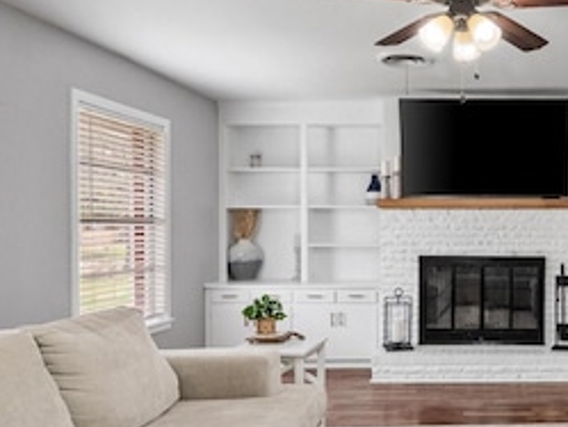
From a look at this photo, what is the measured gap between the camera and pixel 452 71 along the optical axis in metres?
5.24

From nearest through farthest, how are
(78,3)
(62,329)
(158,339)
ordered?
(62,329) < (78,3) < (158,339)

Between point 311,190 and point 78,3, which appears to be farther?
point 311,190

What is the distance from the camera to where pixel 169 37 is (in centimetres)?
463

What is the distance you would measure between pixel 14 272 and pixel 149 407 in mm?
1523

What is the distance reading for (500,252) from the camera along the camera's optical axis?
5.92 m

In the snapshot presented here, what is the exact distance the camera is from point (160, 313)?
583 centimetres

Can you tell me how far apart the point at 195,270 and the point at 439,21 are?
13.5ft

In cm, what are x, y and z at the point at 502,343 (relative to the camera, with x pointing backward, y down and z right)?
(-582, 122, 204)

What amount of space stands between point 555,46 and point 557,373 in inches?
110

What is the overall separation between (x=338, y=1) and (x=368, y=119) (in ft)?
9.76

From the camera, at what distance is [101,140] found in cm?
509

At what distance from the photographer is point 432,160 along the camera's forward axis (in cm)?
599

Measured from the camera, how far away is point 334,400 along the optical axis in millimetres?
5100

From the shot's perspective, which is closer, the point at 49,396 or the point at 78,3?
the point at 49,396

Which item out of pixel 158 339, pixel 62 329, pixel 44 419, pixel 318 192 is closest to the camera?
pixel 44 419

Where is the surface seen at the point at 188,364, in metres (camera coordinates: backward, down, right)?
(-3.36, 0.73, -0.42)

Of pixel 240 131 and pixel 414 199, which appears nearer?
pixel 414 199

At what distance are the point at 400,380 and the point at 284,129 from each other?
2876 mm

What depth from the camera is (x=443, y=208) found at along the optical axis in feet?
19.8

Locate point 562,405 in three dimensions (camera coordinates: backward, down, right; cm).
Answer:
(-453, 144, 207)

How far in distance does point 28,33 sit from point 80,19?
0.95 feet

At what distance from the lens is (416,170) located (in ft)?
19.8
